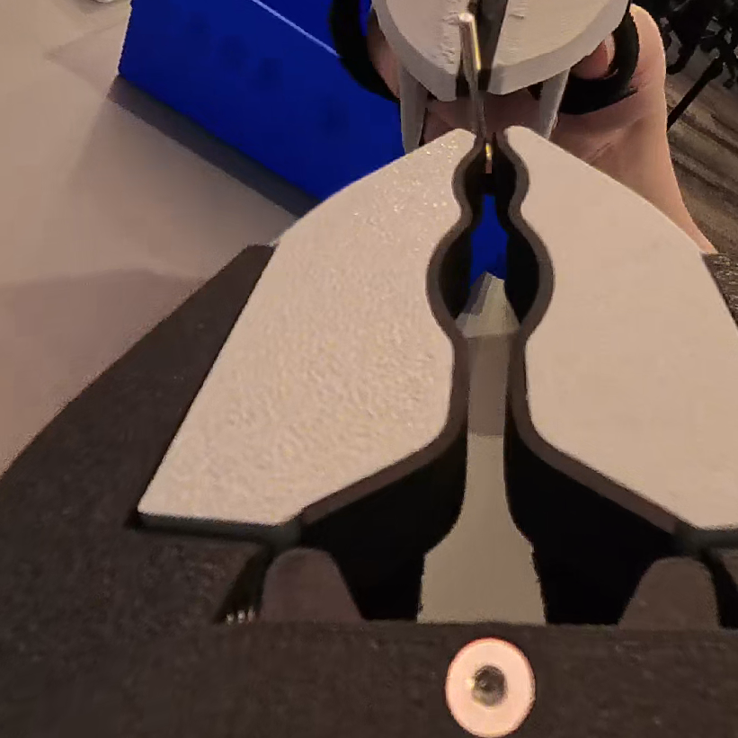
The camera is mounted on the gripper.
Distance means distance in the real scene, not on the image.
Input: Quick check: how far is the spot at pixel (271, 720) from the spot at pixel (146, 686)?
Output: ~0.9 centimeters
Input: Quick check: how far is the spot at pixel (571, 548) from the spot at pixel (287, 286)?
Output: ~4.4 centimeters
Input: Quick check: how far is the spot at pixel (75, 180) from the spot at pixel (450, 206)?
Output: ~34.5 centimeters
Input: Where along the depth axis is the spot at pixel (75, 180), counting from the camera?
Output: ~39.6 centimeters
